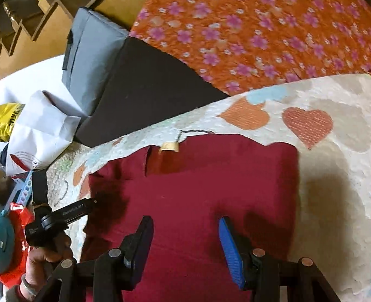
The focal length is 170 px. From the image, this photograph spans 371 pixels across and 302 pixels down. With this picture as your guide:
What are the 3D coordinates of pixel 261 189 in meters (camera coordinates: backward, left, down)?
(-0.166, -0.084, 0.040)

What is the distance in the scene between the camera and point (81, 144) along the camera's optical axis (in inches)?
26.46

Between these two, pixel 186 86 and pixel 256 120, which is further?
pixel 186 86

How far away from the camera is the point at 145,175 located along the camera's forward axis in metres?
0.315

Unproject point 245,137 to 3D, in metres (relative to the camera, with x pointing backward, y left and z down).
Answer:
(-0.237, -0.088, -0.021)

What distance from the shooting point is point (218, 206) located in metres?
0.181

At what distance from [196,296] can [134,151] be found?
1.132 ft

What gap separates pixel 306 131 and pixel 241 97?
0.175 meters

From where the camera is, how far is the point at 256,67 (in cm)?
31.5

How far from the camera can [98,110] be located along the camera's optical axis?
51.1 centimetres

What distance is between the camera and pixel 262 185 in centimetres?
16.9

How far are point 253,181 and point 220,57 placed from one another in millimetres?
275

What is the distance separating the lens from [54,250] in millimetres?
163

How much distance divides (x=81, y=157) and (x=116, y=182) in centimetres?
42.0

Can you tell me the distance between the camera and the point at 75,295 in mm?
40

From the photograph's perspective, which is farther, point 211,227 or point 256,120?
point 256,120

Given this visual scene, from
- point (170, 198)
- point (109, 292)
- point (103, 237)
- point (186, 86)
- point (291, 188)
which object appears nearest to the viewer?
point (109, 292)

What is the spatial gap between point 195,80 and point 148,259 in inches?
14.56

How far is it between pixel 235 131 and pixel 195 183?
0.124 meters

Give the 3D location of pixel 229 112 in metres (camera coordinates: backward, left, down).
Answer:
(-0.329, -0.089, -0.080)

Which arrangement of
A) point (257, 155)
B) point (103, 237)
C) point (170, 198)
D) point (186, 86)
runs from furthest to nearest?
point (186, 86), point (103, 237), point (170, 198), point (257, 155)

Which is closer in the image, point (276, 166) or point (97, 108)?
point (276, 166)

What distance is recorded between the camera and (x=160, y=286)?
0.155 meters
